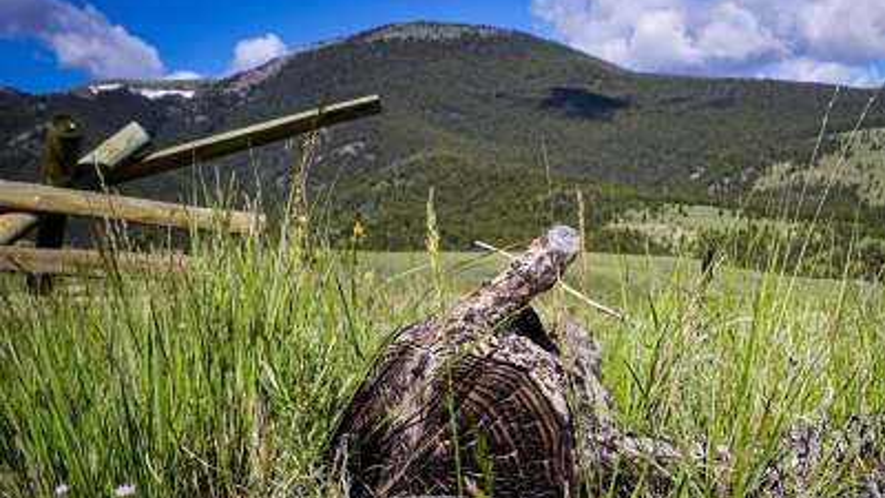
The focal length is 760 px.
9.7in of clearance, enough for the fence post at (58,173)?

Yep.

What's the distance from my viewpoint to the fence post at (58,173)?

Around 120.7in.

